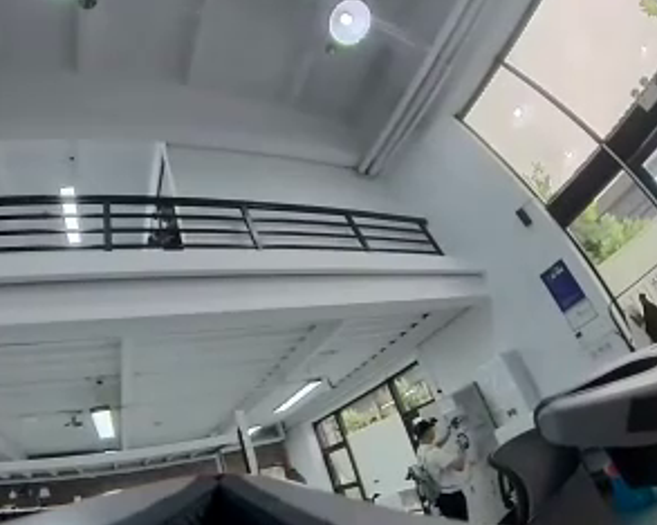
- d(the surface at (301, 34), the surface at (180, 288)) (feet): 14.2
- camera depth of the surface at (301, 34) (feet): 15.0
- the surface at (180, 288) depth (feet): 6.7
- the surface at (519, 324) depth estimate (feet): 12.9
- depth reading for the surface at (160, 102) (feet): 13.0
- sensor-to-surface at (140, 270) distance (feet): 6.2
- the surface at (310, 32) / the surface at (519, 324) distance (feet): 15.3
- the surface at (463, 218) depth value (feet): 15.0
